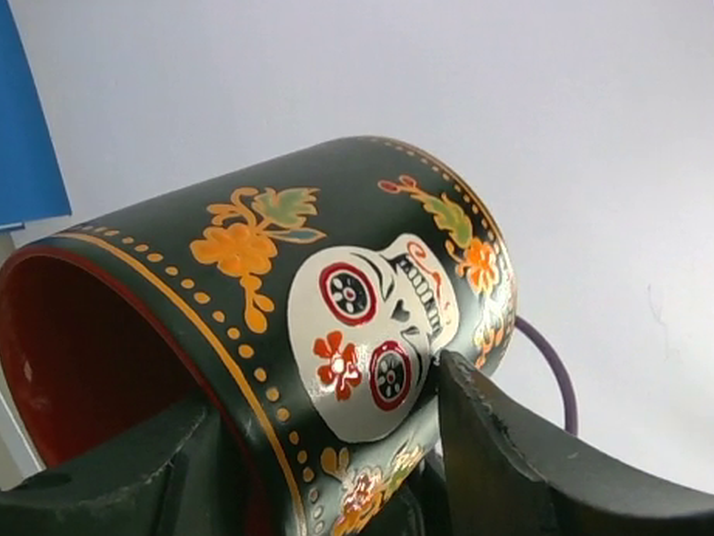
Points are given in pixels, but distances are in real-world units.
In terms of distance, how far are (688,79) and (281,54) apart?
0.523 m

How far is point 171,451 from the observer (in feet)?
0.273

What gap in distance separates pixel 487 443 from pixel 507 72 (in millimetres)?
747

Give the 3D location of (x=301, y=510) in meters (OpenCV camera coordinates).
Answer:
(-0.011, 0.046, 0.113)

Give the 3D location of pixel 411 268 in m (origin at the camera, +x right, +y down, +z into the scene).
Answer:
(0.012, 0.000, 0.141)

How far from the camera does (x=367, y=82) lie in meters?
0.751

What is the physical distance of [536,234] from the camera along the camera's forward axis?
30.80 inches

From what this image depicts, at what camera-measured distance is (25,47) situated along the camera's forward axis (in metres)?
0.703

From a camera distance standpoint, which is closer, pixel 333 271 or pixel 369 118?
pixel 333 271

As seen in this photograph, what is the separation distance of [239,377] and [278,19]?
70.9 centimetres

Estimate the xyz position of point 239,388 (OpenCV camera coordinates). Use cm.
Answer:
(-2.1, 2.1, 10.6)

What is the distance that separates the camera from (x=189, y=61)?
72.7cm

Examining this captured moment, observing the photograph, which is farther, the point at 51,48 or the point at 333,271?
the point at 51,48

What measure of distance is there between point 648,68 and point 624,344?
357mm

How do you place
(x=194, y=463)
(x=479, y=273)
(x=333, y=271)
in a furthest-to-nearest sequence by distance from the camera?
(x=479, y=273)
(x=333, y=271)
(x=194, y=463)

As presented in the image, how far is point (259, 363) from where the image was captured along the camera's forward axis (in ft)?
0.360

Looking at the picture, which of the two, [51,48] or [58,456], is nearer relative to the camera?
[58,456]

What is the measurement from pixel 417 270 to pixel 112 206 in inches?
26.22

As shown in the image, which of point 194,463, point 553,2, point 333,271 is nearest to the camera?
point 194,463

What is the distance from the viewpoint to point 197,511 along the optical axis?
86mm

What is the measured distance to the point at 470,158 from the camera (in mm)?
768

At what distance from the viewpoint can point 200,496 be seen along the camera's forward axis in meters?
0.088

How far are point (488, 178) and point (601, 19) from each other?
24.6 centimetres
